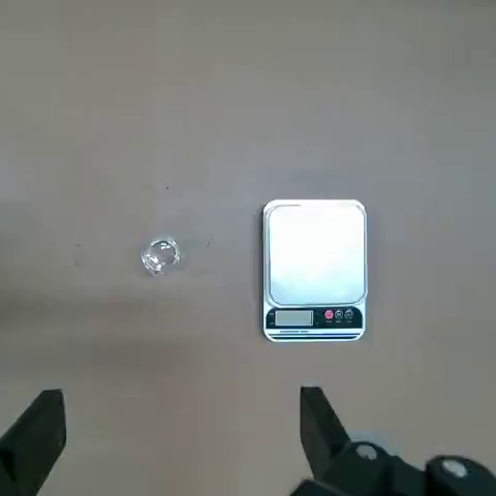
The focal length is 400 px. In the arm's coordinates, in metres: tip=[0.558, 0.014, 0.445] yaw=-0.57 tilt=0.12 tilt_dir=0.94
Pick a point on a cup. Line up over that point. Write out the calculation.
Cup: at (159, 256)
Spot straight below the gripper: (201, 286)
Offset right in the image ≈ -0.061 m
Offset up in the image ≈ 0.045 m
Image right, in the arm's axes = (cos(yaw), sin(yaw)) = (cos(-0.57), sin(-0.57)) = (0.842, -0.540)
Image up, in the arm's axes = (-sin(yaw), cos(yaw)) = (0.540, 0.842)
Move = offset right * image right + offset up * image up = -0.061 * (0.842, -0.540) + 0.045 * (0.540, 0.842) = (-0.027, 0.071) m
Goal = tip + move = (0.558, 0.014) + (-0.027, 0.071) = (0.531, 0.085) m
Length of the move = sqrt((-0.027)^2 + 0.071^2) = 0.076 m
Lined up before the move (within 0.02 m)? 0.076 >= 0.02, so no
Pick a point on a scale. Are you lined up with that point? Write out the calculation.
Scale: at (314, 269)
Spot straight below the gripper: (201, 286)
Offset right in the image ≈ 0.159 m
Offset up in the image ≈ 0.027 m
Image right, in the arm's axes = (cos(yaw), sin(yaw)) = (cos(-0.57), sin(-0.57)) = (0.842, -0.540)
Image up, in the arm's axes = (-sin(yaw), cos(yaw)) = (0.540, 0.842)
Move = offset right * image right + offset up * image up = 0.159 * (0.842, -0.540) + 0.027 * (0.540, 0.842) = (0.148, -0.063) m
Goal = tip + move = (0.558, 0.014) + (0.148, -0.063) = (0.706, -0.049) m
Length of the move = sqrt(0.148^2 + (-0.063)^2) = 0.161 m
Lined up (within 0.02 m)? 0.161 >= 0.02, so no
